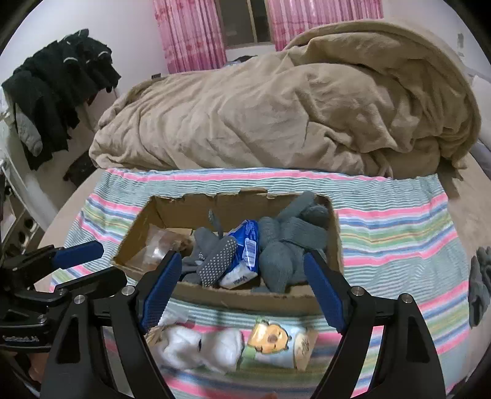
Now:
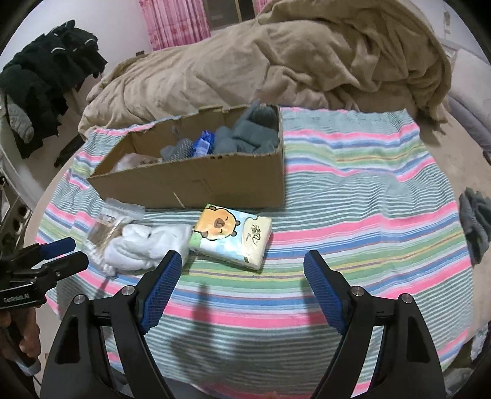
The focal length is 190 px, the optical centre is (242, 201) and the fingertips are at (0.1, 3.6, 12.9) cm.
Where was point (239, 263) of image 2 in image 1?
[288, 368]
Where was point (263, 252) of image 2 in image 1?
[309, 357]
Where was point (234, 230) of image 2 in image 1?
[286, 345]
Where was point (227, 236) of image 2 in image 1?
[280, 350]
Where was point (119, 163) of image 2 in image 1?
[147, 246]
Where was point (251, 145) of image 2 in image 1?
[301, 248]
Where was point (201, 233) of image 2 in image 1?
[256, 347]
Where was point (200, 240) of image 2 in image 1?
[255, 354]
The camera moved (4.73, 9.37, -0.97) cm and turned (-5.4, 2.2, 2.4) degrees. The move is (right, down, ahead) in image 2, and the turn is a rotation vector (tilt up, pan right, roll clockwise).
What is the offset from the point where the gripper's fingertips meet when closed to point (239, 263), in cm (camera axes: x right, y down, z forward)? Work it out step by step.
In image 1: (288, 368)
Lens distortion: too large to triangulate
Depth ≈ 14.8 cm
Right of the camera ≈ -0.3 cm
Down from the camera ≈ 5.0 cm
Offset = (right, down, depth) − fingertips = (-0.3, 5.0, 14.8) − (0.1, 3.6, 12.9) = (-0.4, 1.4, 1.9) cm
If I closed now, would that point be between the fingertips? no
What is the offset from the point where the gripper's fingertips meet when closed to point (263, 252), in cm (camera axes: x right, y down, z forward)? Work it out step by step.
In image 1: (309, 357)
Lens distortion: too large to triangulate
Depth ≈ 15.1 cm
Right of the camera = (x − centre x) × depth / focal length = (263 − 242) × 15.1 / 190 = 1.7 cm
Down from the camera = (y − centre y) × depth / focal length = (252 − 201) × 15.1 / 190 = 4.1 cm
Offset = (right, down, depth) − fingertips = (1.7, 4.1, 15.1) − (0.1, 3.6, 12.9) = (1.6, 0.5, 2.2) cm
If I closed now, would that point be between the fingertips? no
